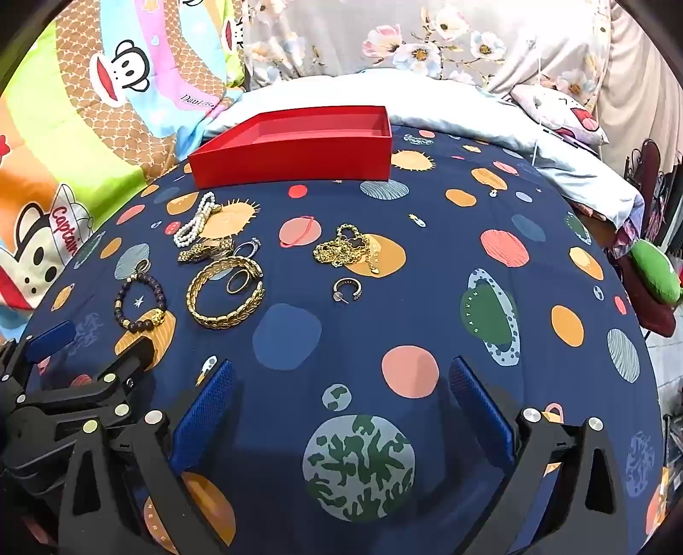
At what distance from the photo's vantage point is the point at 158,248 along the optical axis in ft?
0.687

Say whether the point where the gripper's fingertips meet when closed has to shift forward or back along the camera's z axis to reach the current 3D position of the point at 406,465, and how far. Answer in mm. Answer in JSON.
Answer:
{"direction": "back", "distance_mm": 32}

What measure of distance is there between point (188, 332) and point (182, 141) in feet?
1.616

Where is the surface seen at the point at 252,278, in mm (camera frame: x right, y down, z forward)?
(-63, -6, 176)

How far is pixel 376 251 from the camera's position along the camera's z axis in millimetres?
191

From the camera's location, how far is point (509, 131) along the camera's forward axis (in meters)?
0.404

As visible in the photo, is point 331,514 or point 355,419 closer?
point 331,514

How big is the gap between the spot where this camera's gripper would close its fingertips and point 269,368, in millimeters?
41

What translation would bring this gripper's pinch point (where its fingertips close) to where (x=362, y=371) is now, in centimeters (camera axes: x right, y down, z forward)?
(0.9, 0.6, 0.1)

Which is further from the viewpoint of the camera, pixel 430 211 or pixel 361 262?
pixel 430 211

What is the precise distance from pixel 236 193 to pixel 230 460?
10.23 inches

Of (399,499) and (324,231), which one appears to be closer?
(399,499)

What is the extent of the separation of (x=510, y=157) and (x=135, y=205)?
0.645 metres

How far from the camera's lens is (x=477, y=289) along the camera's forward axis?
0.163 m

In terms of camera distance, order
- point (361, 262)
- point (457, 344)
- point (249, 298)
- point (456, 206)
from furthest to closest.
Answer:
point (456, 206), point (361, 262), point (249, 298), point (457, 344)

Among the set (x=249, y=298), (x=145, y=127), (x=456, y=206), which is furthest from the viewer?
(x=145, y=127)

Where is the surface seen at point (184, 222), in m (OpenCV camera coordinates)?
(-0.166, -0.068, 0.235)

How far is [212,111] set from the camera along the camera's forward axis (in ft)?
1.674

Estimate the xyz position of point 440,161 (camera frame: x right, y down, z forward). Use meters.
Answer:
(0.133, -0.172, 0.316)

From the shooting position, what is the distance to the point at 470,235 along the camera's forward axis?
0.202 m

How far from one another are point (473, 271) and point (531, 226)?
0.119 m

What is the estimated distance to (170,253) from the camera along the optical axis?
0.202m

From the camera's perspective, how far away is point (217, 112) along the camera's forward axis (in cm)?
51.1

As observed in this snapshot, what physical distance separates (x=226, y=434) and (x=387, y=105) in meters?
0.611

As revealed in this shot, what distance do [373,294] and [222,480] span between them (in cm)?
13.6

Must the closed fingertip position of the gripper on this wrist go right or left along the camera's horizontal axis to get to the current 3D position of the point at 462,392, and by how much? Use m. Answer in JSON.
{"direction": "right", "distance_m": 0.050}

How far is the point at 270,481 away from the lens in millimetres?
93
